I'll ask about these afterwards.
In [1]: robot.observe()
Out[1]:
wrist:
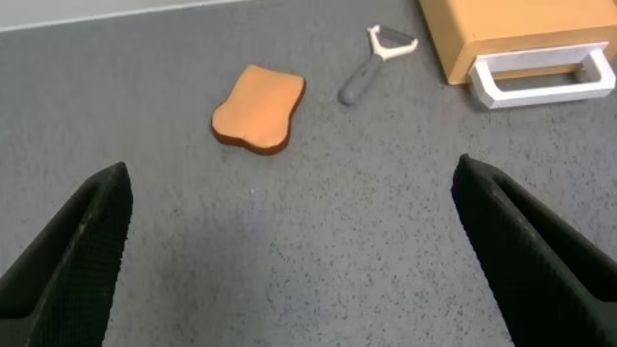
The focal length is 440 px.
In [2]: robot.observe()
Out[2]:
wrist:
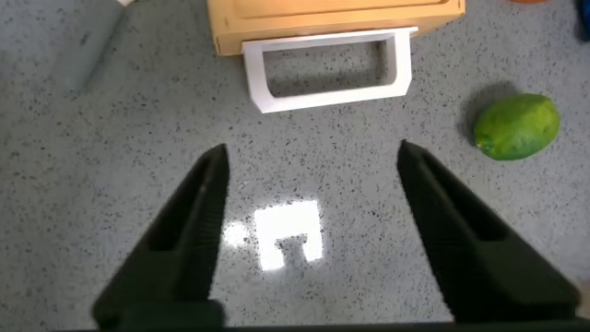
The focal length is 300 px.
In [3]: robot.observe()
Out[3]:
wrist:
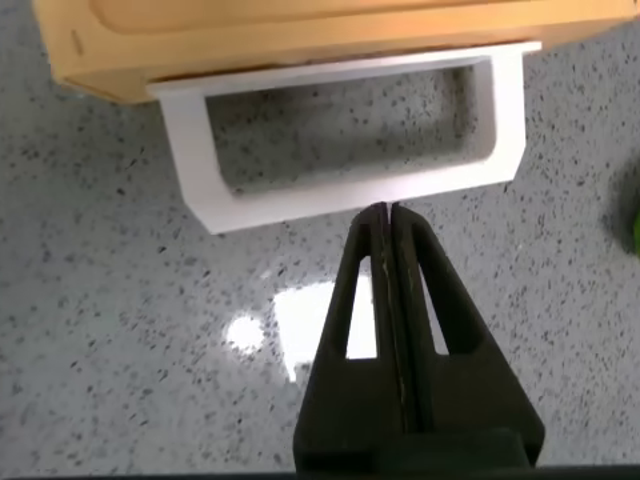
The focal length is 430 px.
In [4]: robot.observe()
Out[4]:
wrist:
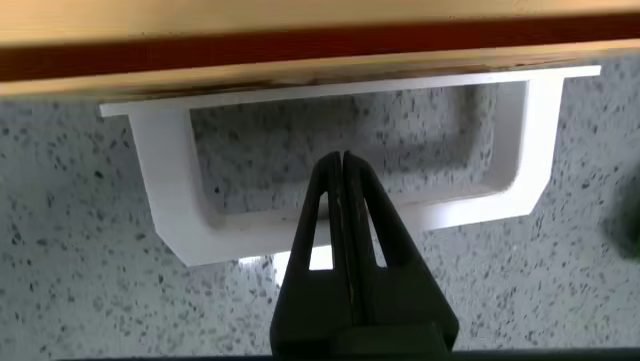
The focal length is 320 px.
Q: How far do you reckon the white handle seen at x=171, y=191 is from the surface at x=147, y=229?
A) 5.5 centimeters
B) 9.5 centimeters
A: A
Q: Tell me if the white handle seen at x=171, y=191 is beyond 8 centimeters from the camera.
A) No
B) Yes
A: B
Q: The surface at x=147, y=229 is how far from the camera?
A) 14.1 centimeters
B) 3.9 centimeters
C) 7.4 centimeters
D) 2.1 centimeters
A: A
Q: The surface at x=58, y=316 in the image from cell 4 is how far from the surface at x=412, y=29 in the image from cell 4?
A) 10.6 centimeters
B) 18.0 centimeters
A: B
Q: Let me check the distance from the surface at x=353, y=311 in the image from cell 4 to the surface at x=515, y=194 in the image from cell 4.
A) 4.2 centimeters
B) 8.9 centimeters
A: B
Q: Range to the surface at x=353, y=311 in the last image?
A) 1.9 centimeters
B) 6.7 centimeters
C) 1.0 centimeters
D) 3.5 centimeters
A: B
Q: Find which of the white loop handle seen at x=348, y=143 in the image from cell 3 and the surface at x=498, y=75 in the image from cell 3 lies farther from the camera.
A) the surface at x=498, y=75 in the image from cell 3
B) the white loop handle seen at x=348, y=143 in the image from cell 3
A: B
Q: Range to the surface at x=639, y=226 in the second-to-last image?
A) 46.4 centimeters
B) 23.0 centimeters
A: B
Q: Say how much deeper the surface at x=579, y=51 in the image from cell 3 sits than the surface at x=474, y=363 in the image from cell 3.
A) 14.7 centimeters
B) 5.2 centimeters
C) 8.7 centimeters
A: A
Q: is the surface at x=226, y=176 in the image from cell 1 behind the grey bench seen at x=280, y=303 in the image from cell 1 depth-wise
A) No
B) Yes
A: B
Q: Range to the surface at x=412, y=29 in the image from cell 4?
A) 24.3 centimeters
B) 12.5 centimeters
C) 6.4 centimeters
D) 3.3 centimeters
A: C
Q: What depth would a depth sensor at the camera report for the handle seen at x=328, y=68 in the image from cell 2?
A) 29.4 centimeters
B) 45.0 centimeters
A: A
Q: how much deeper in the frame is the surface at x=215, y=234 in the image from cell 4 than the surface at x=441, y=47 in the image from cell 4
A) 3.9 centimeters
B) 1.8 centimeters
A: A
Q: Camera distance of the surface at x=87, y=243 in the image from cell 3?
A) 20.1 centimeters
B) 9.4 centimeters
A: A
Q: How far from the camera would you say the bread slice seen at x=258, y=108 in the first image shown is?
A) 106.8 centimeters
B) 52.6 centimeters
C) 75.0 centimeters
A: B
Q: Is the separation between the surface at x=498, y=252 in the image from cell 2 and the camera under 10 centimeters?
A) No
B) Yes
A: B
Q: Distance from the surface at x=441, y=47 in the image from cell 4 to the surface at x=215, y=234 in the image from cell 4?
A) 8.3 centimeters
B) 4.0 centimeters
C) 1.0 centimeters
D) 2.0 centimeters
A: A
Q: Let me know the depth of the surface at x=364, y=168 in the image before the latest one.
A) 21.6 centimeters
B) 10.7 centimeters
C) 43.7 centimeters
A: A
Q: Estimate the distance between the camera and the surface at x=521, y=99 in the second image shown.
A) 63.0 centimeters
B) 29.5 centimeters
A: B
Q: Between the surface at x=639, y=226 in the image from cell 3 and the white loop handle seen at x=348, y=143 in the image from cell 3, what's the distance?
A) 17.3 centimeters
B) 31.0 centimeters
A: A
